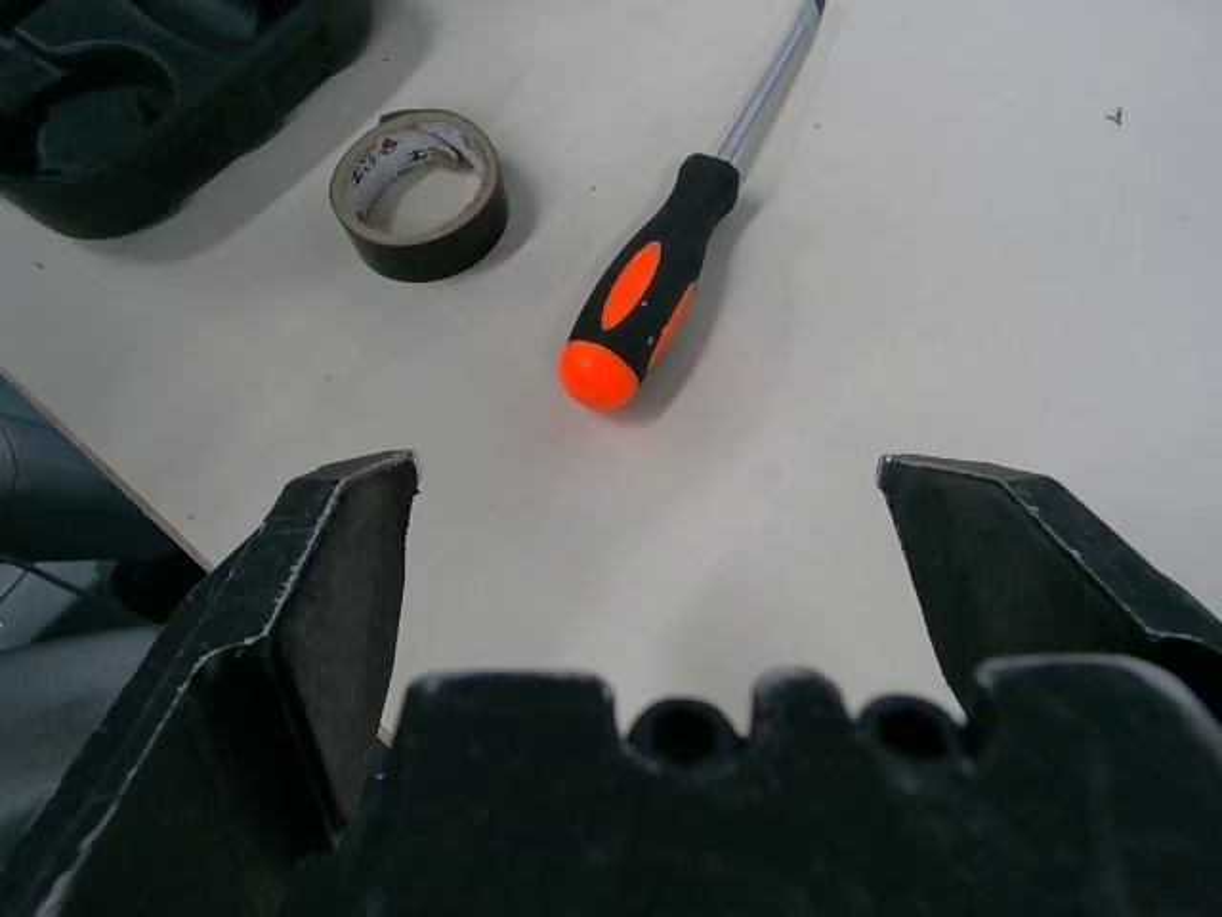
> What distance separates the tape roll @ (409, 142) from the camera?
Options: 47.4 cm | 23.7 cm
23.7 cm
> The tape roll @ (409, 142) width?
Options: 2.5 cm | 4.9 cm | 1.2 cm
4.9 cm
